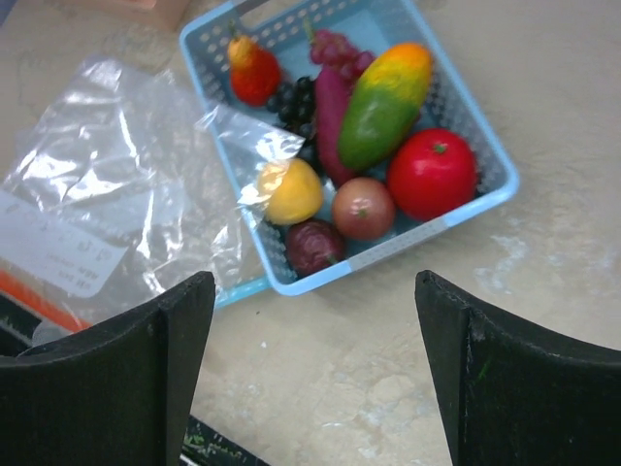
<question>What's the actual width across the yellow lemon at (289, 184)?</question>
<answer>Close to 51mm.</answer>
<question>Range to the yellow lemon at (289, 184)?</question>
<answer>Around 326mm.</answer>
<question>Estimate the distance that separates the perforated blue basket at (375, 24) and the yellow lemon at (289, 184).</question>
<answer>Estimated: 236mm.</answer>
